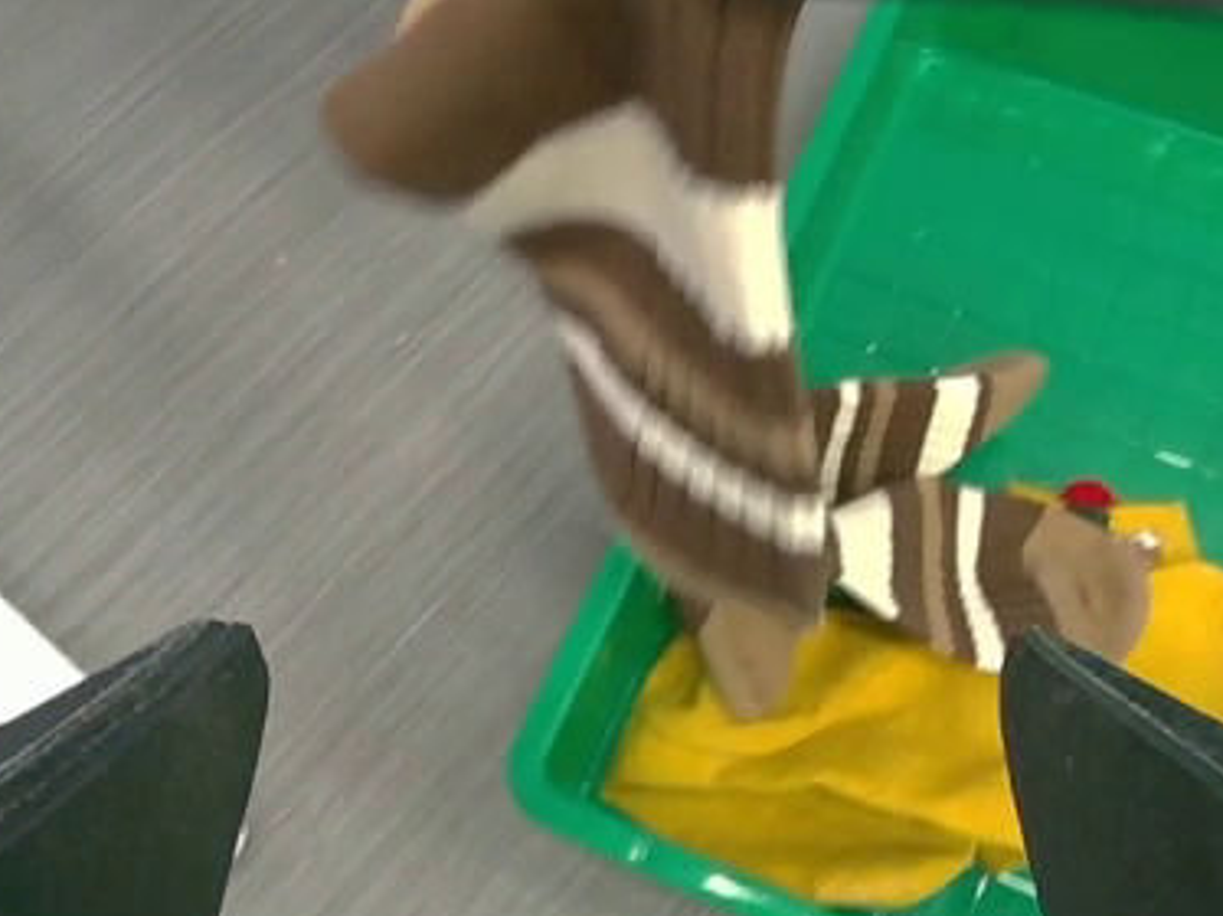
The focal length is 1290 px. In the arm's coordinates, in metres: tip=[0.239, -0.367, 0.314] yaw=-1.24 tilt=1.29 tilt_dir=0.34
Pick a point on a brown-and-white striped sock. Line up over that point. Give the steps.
Brown-and-white striped sock: pixel (966, 567)
Going straight down, the gripper lands at: (684, 902)
Gap right in the image ≈ 0.093 m
Gap up in the image ≈ 0.104 m
Image right, in the arm's axes = (cos(yaw), sin(yaw)) = (cos(-1.24), sin(-1.24)) = (0.325, -0.946)
Image up, in the arm's axes = (-sin(yaw), cos(yaw)) = (0.946, 0.325)
Move = gap right · image right + gap up · image up = 0.093 · (0.325, -0.946) + 0.104 · (0.946, 0.325) = (0.129, -0.054) m
Goal = tip + move = (0.239, -0.367) + (0.129, -0.054) = (0.368, -0.421) m
Length of the move = √(0.129² + (-0.054)²) = 0.140 m
Lined up before the move (within 0.02 m)? 0.140 ≥ 0.02, so no
